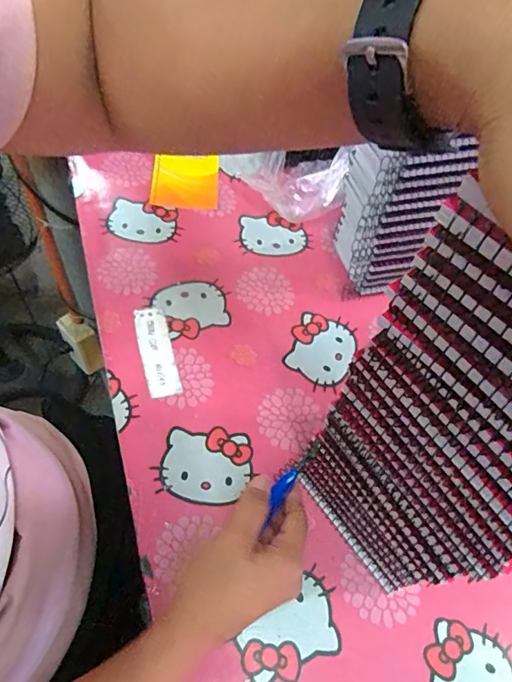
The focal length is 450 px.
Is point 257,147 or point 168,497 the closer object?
point 257,147

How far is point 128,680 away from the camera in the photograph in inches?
8.47

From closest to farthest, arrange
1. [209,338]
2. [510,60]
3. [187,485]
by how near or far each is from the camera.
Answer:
[510,60], [187,485], [209,338]

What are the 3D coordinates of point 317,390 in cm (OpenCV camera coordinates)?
(5.9, 5.3, 44.4)

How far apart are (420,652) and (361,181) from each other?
422mm

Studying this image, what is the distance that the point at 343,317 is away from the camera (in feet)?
1.649

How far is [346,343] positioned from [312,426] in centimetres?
11.0

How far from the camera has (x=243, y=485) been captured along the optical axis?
0.376 meters

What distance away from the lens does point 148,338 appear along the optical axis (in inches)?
18.36

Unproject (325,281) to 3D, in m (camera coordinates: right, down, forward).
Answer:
(0.077, -0.060, 0.536)

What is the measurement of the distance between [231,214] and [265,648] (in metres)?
0.477

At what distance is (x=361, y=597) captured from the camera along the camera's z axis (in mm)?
325

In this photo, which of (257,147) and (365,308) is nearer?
(257,147)

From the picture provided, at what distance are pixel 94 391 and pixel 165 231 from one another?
2.804 ft

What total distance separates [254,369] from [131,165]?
1.105 ft

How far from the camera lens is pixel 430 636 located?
1.019ft

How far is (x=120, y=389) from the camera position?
1.397 feet

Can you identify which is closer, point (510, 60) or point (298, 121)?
point (510, 60)

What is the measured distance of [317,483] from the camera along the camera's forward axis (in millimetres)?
363

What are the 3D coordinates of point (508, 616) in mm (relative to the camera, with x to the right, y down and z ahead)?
(201, 220, 324)

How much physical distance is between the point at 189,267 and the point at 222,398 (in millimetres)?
173

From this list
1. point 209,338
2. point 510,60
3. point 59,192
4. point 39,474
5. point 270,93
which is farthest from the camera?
point 59,192

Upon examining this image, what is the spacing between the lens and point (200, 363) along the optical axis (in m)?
0.451
